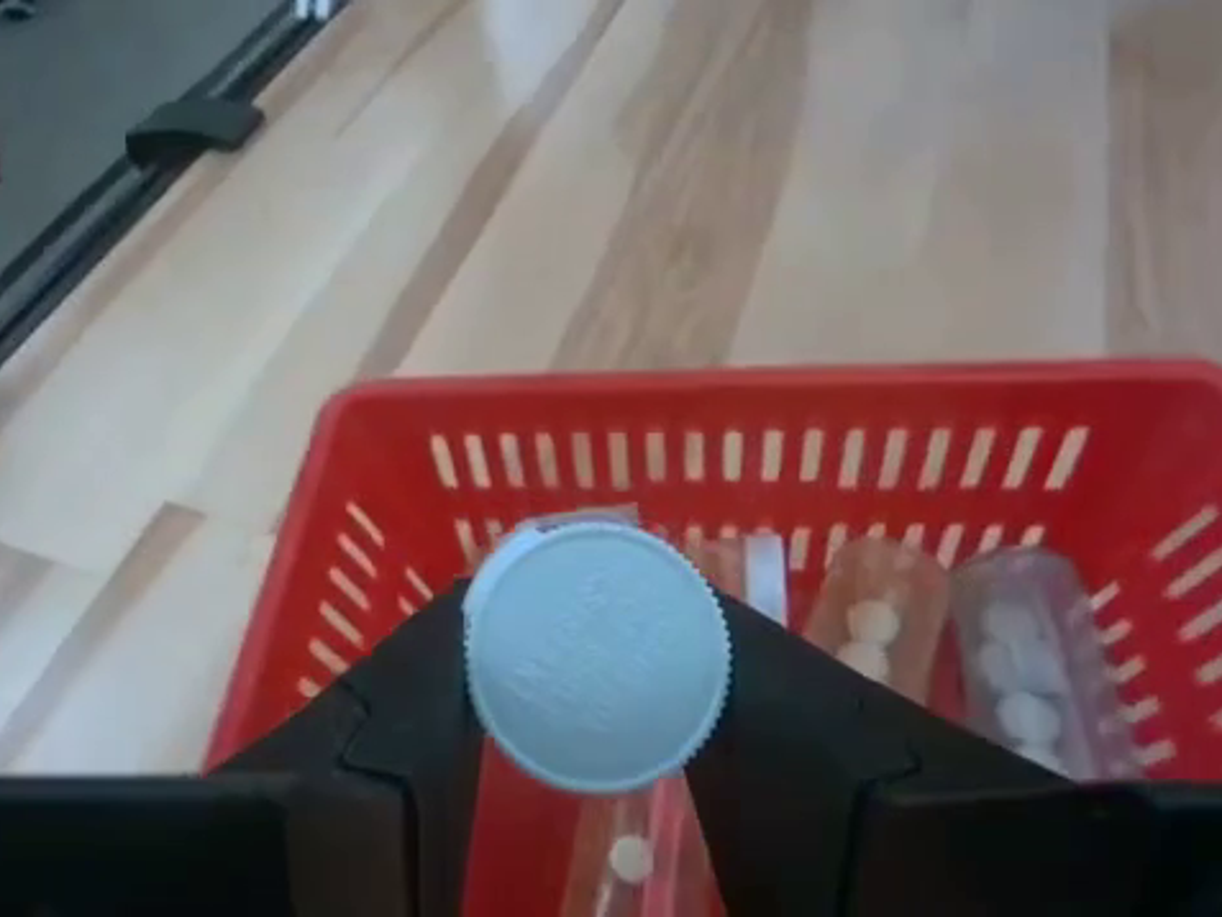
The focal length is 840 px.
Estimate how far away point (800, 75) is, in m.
0.31
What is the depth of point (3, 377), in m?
0.28
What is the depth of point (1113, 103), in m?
0.26
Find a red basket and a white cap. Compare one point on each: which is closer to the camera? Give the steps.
Red basket: at (1113, 459), depth ≈ 14.1 cm
White cap: at (593, 613), depth ≈ 7.9 cm
Compare the depths: 7.9 < 14.1
Closer: white cap
